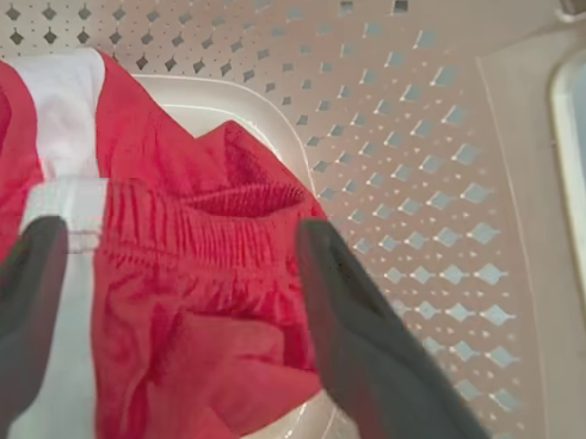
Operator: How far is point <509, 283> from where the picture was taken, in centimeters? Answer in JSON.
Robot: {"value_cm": 15.1}
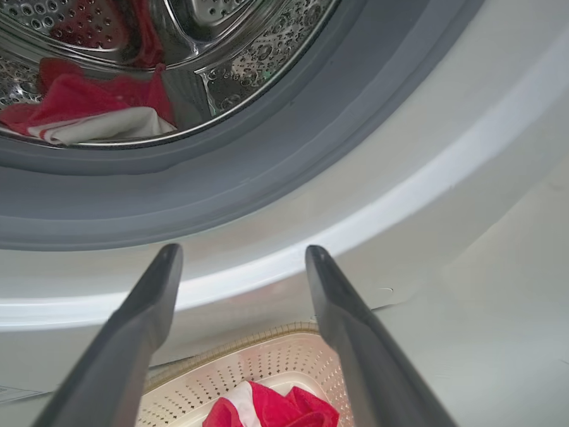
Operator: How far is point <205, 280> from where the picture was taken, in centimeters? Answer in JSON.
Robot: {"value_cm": 22.3}
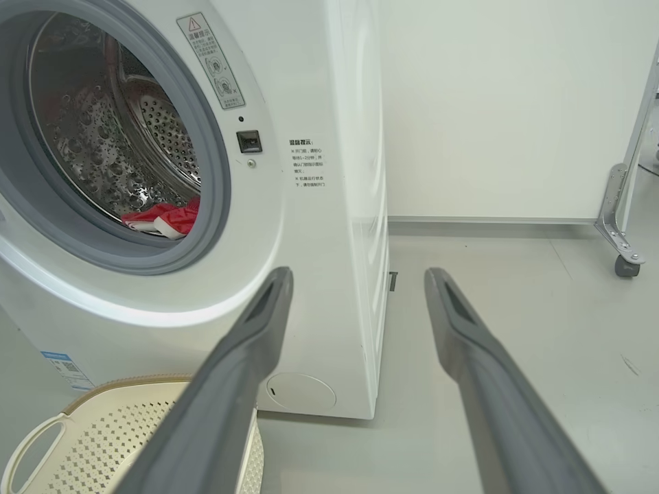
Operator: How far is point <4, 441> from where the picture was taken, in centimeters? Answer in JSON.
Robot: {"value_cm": 58.7}
